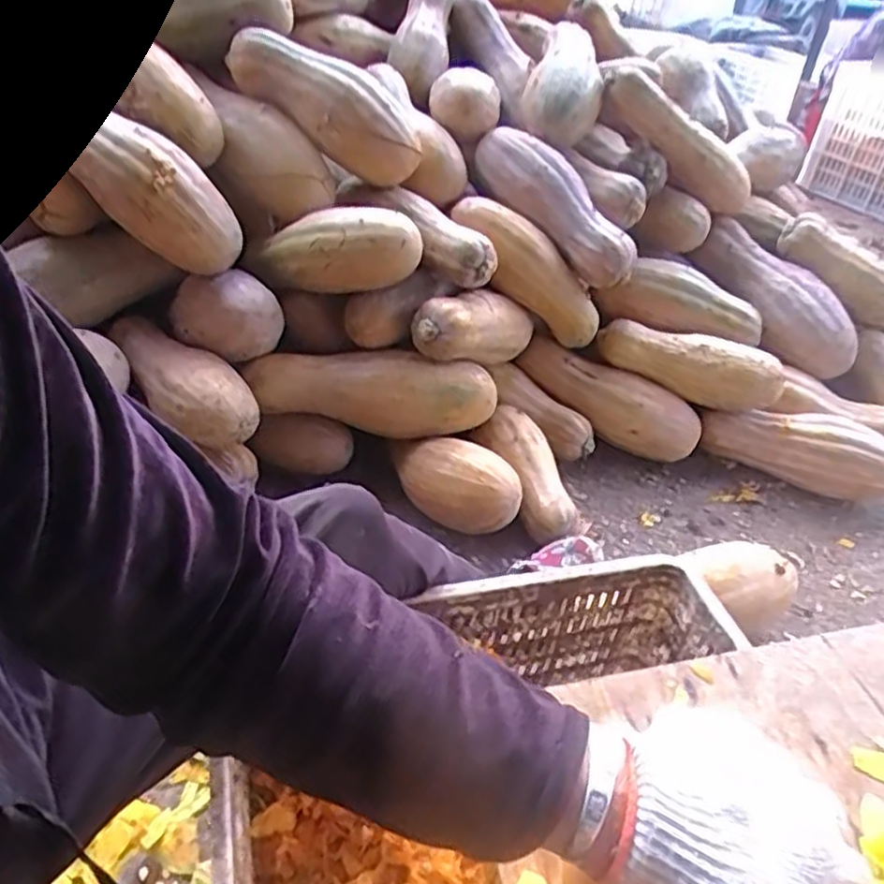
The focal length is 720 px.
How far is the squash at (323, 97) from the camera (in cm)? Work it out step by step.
Edge pixels: (237, 32), (418, 166)
Actual size ≈ 33.9 cm
Size in the image = √((418 - 237)² + (166 - 32)²) = 225 px
Distance = focal length × actual size / size in the image = 720 × 33.9 / 225 = 108.5 cm
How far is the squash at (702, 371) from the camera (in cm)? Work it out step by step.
Edge pixels: (596, 339), (783, 390)
Actual size ≈ 35.2 cm
Size in the image = √((783 - 596)² + (390 - 339)²) = 194 px
Distance = focal length × actual size / size in the image = 720 × 35.2 / 194 = 130.6 cm
